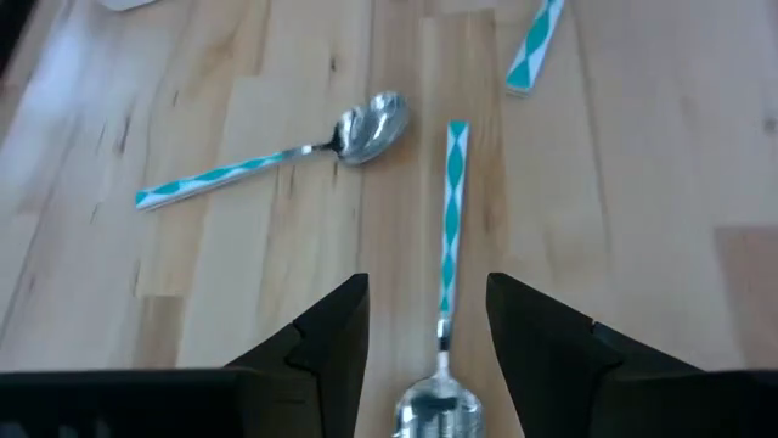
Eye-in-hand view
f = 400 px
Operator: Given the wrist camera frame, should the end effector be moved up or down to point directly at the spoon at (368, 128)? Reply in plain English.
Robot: Should be up.
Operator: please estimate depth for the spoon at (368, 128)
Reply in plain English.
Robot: The depth is 213 mm.
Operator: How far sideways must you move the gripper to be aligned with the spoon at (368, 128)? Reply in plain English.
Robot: Roughly 24 mm left for the spoon at (368, 128).
